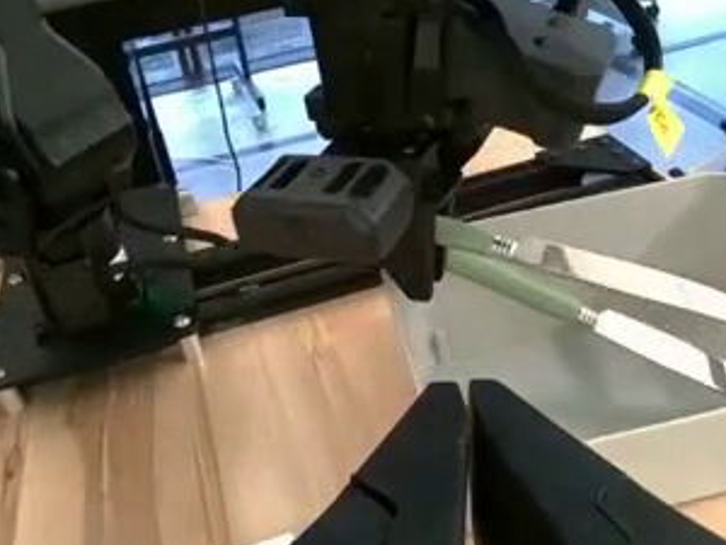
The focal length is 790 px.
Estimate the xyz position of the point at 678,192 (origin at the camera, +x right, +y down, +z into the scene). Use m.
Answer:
(0.164, -0.041, 0.402)

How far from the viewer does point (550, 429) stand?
0.086 metres

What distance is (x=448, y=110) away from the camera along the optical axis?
292 millimetres

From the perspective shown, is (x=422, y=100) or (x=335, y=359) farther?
(x=335, y=359)

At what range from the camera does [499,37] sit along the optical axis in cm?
28.0

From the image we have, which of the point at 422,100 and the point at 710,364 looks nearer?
the point at 422,100

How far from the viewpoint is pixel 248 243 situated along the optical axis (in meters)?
0.274

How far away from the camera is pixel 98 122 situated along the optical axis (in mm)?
408

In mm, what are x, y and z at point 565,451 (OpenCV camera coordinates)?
(21, 18, 79)

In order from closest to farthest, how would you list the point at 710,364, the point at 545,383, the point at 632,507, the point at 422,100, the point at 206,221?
the point at 632,507
the point at 422,100
the point at 710,364
the point at 545,383
the point at 206,221

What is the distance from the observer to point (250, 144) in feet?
9.381

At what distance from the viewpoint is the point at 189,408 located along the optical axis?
0.436 m

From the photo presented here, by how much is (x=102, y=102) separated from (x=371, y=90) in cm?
18.6

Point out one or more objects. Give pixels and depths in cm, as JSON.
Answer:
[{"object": "held knife", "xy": [603, 277], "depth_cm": 35.7}]

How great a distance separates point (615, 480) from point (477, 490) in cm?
1.8

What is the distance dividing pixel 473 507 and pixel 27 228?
0.378 meters

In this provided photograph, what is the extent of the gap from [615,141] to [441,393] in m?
0.513

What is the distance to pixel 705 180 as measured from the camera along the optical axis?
401 millimetres
